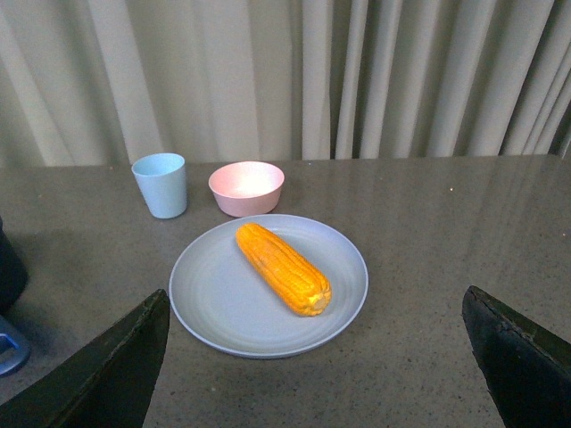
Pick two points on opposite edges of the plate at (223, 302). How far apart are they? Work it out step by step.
Actual size ≈ 21.8 cm
Edges: (169, 286), (368, 286)
Size in pixels = 368 − 169 = 199 px
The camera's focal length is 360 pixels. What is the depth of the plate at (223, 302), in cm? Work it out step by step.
Depth = focal length × actual size ÷ size in pixels = 360 × 21.8 ÷ 199 = 39.4 cm
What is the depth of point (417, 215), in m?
0.56
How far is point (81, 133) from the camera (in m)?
0.69
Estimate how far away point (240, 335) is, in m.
0.36
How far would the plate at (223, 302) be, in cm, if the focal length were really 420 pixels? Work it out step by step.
Depth = focal length × actual size ÷ size in pixels = 420 × 21.8 ÷ 199 = 46.0 cm
